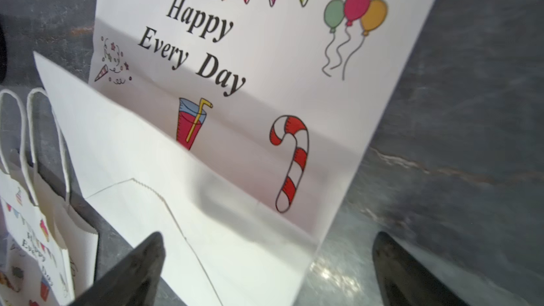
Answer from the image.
How far do I shift left or right to line up with the paper bag at <39, 239>? Reply in plain English.
262 mm to the left.
Approach-axis distance from fingertips to the paper bag at <39, 239>, please. Reply in plain English.
104 mm.
